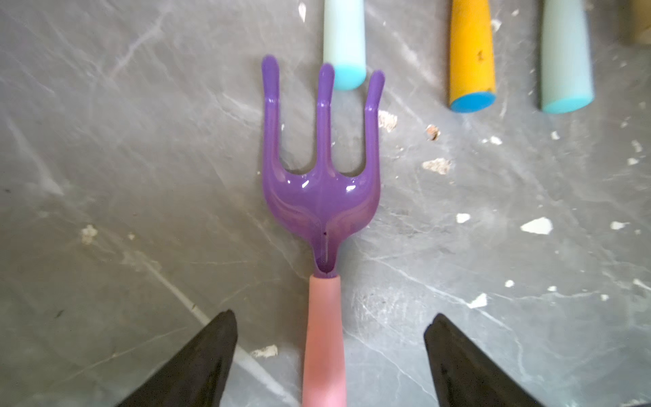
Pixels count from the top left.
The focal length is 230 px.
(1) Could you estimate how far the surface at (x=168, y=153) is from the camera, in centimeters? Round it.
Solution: 13 cm
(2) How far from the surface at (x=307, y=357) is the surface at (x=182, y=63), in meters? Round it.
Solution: 0.17 m
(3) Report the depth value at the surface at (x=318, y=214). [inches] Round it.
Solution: 5 in
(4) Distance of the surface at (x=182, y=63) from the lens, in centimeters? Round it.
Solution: 13 cm
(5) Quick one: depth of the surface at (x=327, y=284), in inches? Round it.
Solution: 5 in
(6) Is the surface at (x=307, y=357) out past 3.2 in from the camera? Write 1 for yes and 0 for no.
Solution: 1
